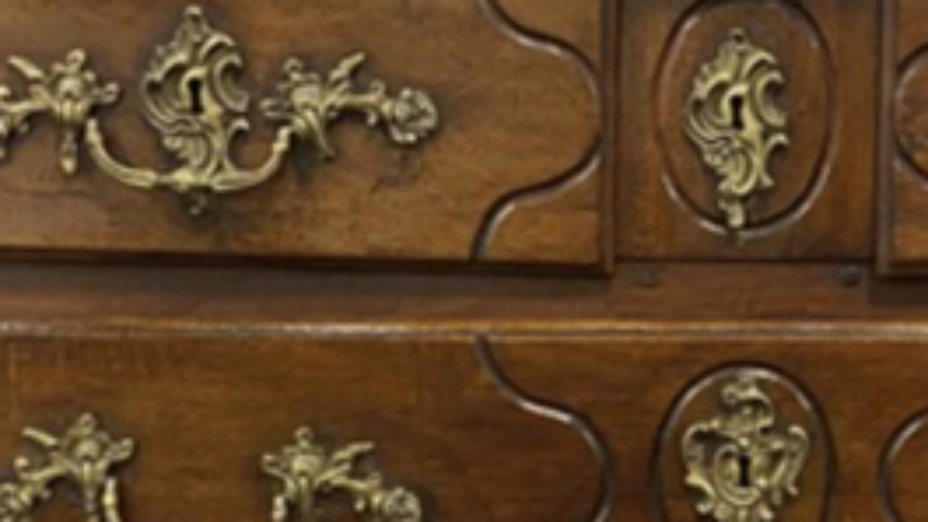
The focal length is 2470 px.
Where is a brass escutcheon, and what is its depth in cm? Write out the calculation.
Location: (737, 124)
Edges: (737, 29), (737, 232)
Span in the image = 232 − 29 = 203 px
Actual span ≈ 12.1 cm
Depth = focal length × actual span ÷ span in the image = 2470 × 12.1 ÷ 203 = 147.2 cm
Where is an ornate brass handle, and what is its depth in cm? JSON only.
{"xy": [190, 113], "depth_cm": 145.7}
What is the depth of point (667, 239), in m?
1.488
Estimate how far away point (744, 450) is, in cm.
149.4
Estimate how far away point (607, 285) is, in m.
1.496
